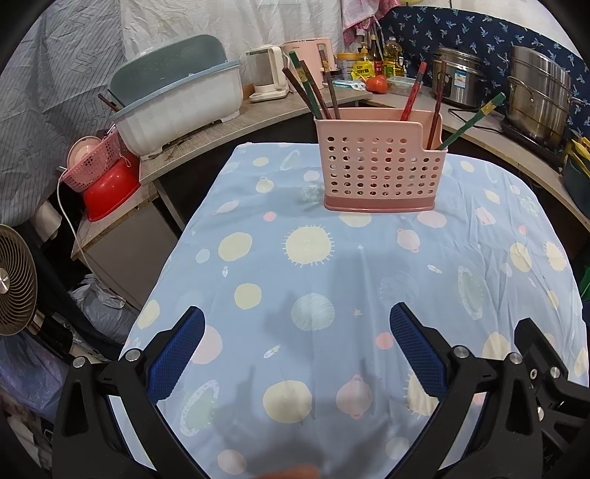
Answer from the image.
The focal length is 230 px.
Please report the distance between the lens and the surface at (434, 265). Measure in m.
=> Approximately 0.253 m.
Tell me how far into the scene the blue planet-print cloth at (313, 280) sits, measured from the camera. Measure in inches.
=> Approximately 10.7 in.
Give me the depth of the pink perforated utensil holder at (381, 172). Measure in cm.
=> Approximately 28.8 cm.
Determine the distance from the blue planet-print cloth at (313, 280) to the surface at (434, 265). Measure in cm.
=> Approximately 15.9 cm.
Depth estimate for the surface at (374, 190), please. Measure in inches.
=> Approximately 12.3 in.
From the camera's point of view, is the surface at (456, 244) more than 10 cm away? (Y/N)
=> Y.
